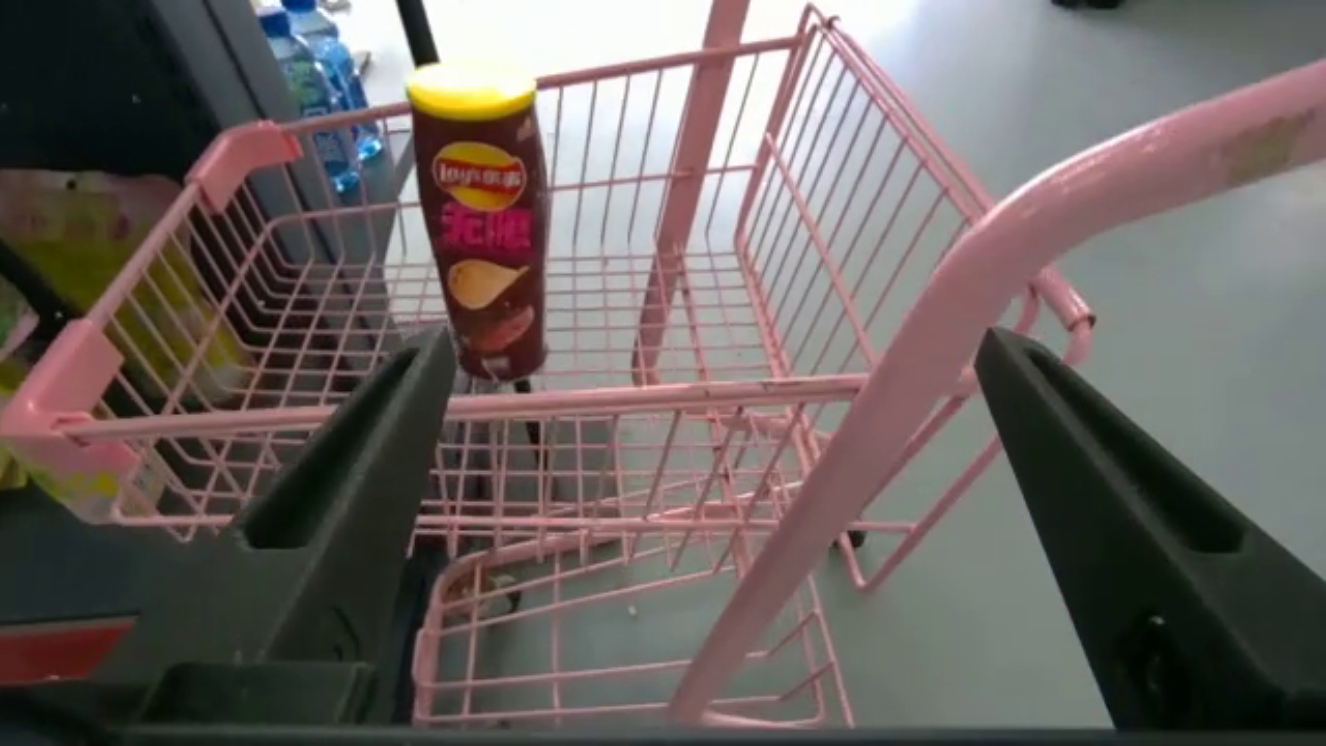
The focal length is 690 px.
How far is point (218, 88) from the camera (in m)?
0.49
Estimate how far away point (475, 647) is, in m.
0.87
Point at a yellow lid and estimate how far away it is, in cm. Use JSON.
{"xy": [458, 90], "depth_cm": 35.0}
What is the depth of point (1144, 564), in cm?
7.9
